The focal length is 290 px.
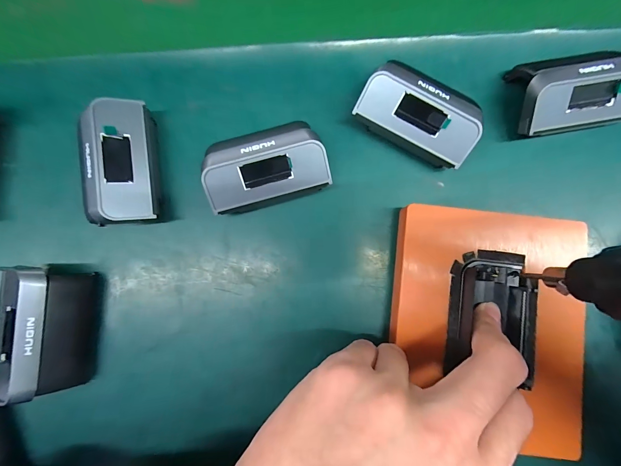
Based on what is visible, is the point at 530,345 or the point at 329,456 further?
the point at 530,345

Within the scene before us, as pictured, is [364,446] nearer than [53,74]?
Yes

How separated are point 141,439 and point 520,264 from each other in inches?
10.01

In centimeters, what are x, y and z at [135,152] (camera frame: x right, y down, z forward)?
(-10.6, -4.8, 17.3)

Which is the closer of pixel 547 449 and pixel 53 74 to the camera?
pixel 547 449

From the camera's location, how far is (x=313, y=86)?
194 millimetres

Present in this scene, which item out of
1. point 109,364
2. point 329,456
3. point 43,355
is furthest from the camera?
point 109,364

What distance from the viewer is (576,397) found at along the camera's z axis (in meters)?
0.166

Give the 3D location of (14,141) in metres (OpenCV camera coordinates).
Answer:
(-0.198, -0.061, 0.192)

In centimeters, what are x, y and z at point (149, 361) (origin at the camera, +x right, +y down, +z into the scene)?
(-10.4, 8.3, 18.5)

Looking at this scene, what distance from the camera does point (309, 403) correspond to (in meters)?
0.119

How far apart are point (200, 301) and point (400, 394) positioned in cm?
13.1

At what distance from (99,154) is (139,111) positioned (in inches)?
1.38

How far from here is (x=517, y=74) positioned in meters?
0.186

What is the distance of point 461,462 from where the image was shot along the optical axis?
0.104 metres

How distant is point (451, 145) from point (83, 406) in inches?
11.03

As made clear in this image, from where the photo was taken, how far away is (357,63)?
0.194 metres

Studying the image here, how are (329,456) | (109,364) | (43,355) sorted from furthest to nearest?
(109,364), (43,355), (329,456)

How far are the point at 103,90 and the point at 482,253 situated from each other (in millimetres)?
269

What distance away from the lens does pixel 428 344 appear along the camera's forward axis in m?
0.167

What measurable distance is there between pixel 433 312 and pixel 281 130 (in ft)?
0.467

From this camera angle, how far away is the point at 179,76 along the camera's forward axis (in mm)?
194

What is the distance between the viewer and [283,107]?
19.2 cm
